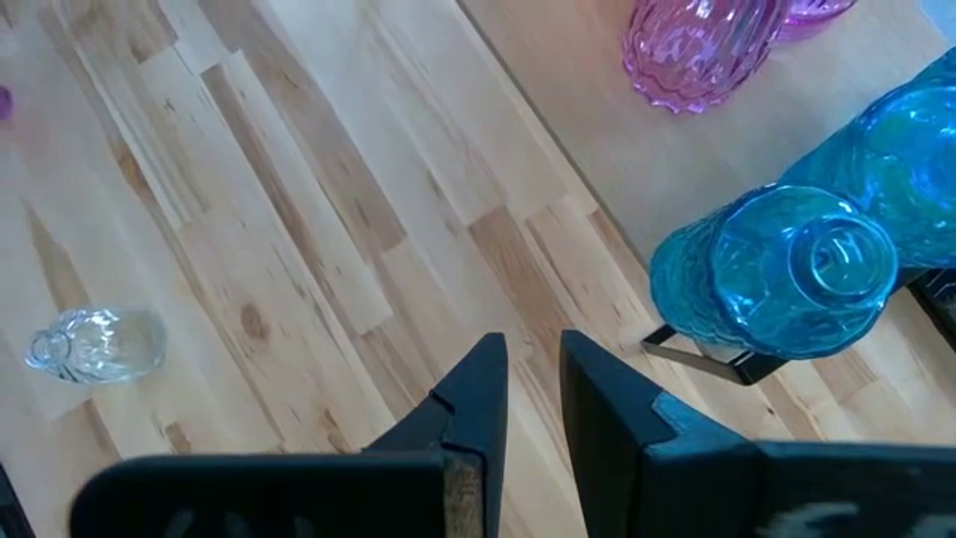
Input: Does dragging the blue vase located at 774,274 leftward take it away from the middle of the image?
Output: no
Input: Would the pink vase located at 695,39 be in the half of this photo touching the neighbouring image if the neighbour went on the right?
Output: yes
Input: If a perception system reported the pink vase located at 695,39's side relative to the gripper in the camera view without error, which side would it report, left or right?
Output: right
